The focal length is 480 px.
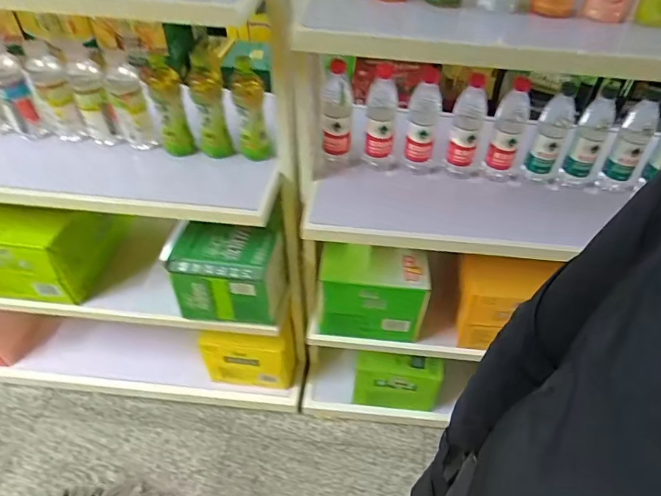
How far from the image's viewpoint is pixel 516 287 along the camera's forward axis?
102.0cm

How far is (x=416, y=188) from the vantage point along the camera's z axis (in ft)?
3.568

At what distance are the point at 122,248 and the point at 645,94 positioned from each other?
121.4 centimetres

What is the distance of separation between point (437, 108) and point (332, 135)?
9.21 inches

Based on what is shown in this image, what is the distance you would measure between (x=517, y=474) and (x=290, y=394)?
51.08 inches

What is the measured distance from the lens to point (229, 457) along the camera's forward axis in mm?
1428

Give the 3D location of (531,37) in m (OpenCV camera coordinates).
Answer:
(0.341, -0.357, 0.780)

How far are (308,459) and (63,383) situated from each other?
0.820 meters

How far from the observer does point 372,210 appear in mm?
1132

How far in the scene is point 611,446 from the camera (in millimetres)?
191

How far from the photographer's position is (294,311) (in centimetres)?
135.1

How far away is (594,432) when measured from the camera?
0.659ft

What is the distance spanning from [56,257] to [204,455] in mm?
699

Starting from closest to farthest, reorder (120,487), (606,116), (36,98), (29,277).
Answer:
(606,116)
(36,98)
(29,277)
(120,487)

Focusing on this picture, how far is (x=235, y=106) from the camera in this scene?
0.975m

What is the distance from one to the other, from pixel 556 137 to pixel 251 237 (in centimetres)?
72.3

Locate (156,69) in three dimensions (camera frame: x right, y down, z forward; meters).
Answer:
(-0.343, -0.355, 0.979)

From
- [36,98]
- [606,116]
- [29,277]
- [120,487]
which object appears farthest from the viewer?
[120,487]

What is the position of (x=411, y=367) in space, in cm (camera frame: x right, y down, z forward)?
(23.0, 33.6, 132.4)

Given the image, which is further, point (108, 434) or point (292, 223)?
point (108, 434)

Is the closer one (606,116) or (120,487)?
(606,116)

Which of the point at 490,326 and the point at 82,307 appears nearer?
the point at 490,326

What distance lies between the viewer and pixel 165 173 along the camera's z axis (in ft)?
3.752
